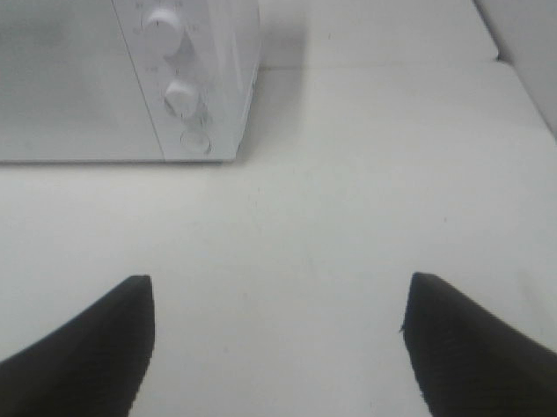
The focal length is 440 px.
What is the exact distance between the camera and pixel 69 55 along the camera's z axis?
0.465 m

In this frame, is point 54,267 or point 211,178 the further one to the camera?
point 211,178

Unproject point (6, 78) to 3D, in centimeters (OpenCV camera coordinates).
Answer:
(-30.5, -14.6, 49.4)

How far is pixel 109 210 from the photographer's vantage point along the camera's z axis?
1.744ft

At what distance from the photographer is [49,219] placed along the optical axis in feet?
1.736

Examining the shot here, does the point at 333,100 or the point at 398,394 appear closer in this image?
the point at 398,394

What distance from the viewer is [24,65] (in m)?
0.479

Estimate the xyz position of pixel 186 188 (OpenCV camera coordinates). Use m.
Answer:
(-0.114, -0.025, 0.547)

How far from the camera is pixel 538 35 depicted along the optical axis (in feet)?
1.949

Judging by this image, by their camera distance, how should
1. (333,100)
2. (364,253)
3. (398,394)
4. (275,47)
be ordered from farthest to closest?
(275,47), (333,100), (364,253), (398,394)

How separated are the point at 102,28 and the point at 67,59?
0.062 metres

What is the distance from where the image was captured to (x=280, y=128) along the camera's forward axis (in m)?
0.615

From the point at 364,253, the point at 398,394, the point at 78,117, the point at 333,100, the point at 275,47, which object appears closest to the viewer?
the point at 398,394

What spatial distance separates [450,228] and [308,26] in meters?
0.507

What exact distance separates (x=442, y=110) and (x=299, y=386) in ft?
1.419

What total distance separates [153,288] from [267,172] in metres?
0.199

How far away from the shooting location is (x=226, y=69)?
48.4cm

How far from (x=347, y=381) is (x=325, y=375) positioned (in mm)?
19

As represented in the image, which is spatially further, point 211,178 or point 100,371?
point 211,178

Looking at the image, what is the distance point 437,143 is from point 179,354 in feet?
1.321

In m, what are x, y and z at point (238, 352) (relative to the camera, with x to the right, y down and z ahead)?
(-0.036, 0.128, 0.398)

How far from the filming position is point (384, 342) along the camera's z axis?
1.287 feet

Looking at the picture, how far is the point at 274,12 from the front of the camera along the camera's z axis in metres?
0.857
